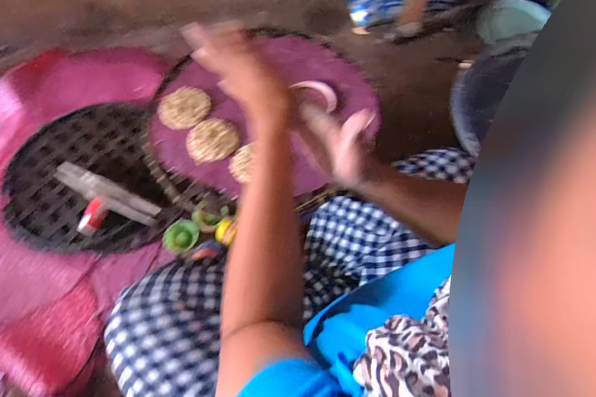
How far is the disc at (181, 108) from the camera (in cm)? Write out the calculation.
Endpoints: (157, 108), (211, 108)
Real size ≈ 9.3 cm
Apparent size = 211 - 157 = 54 px
Focal length ≈ 340 px
Depth = focal length · real size / apparent size = 340 · 9.3 / 54 = 58.6 cm
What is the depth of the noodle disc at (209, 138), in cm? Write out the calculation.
Endpoints: (185, 141), (240, 141)
Real size ≈ 8.9 cm
Apparent size = 240 - 185 = 55 px
Depth = focal length · real size / apparent size = 340 · 8.9 / 55 = 55.0 cm
